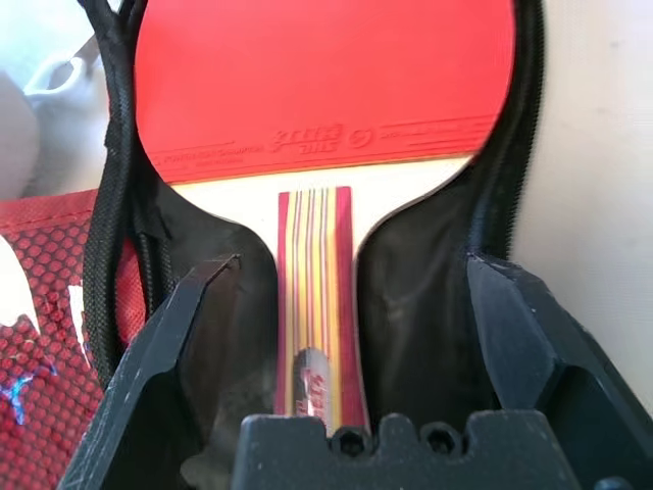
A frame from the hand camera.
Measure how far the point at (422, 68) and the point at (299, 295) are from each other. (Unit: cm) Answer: 9.4 cm
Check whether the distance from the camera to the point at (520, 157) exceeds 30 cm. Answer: no
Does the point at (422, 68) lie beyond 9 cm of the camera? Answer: yes
